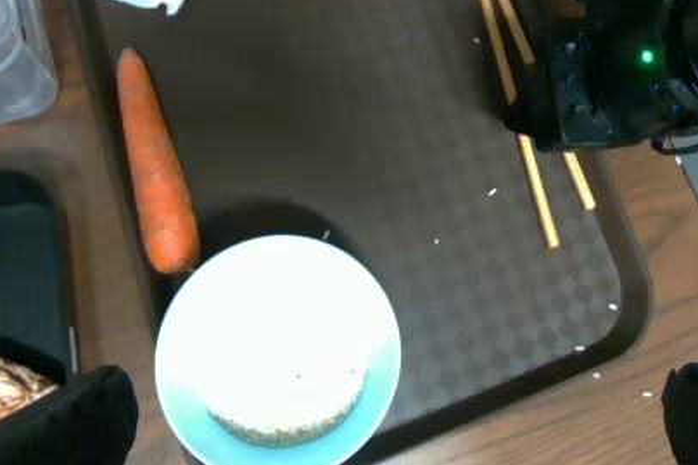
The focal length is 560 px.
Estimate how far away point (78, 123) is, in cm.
32.8
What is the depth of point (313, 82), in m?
0.364
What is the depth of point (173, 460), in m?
0.301
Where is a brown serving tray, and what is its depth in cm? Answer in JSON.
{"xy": [320, 63], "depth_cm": 36.8}
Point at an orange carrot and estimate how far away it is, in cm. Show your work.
Location: (166, 215)
Endpoints: (130, 166), (175, 155)
Apparent span = sqrt((175 - 130)**2 + (166 - 155)**2) = 46 px
Physical span ~ 2.4 cm
Distance from the camera = focal length * physical span / apparent span = 560 * 2.4 / 46 = 29.2 cm
